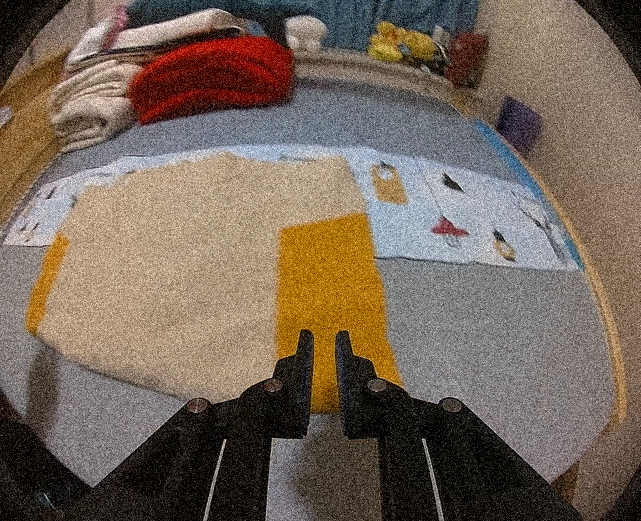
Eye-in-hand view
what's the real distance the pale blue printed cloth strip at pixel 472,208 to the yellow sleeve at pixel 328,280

around 15 in

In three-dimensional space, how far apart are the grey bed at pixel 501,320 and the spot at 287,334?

around 13 in

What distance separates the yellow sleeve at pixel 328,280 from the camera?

around 11 in

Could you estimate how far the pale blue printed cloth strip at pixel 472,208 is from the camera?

around 18 in

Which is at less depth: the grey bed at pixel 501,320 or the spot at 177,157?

the grey bed at pixel 501,320

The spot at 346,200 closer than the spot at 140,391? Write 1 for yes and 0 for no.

0

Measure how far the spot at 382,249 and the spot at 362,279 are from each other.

around 4 in

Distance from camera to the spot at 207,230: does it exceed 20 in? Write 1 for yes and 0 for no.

0

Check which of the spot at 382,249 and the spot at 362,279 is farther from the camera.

the spot at 382,249

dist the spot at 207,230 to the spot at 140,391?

around 9 in

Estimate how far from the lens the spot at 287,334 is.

around 10 in

